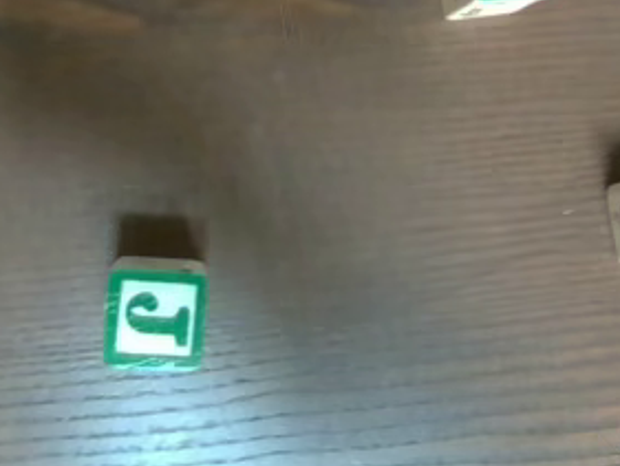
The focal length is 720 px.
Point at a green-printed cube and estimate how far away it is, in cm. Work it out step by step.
Position in the image: (155, 325)
Opposite edges: (106, 311), (203, 316)
Span in the image = √((203 − 106)² + (316 − 311)²) = 97 px
Physical span ≈ 2.9 cm
Distance from the camera = focal length × physical span / span in the image = 720 × 2.9 / 97 = 21.5 cm
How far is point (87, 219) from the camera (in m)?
0.243
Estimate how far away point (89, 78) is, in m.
0.244
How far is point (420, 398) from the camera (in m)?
0.259
